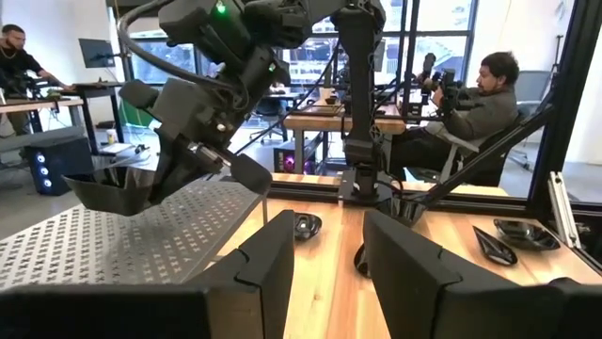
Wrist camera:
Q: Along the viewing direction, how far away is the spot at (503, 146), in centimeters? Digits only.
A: 61.6
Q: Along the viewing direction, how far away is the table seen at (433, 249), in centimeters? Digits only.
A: 7.5
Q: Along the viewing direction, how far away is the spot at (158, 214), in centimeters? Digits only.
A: 36.4
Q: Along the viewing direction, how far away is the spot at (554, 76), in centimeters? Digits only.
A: 56.7
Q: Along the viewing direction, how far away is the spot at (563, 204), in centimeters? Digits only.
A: 57.7
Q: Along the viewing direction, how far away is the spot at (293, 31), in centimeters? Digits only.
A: 34.8
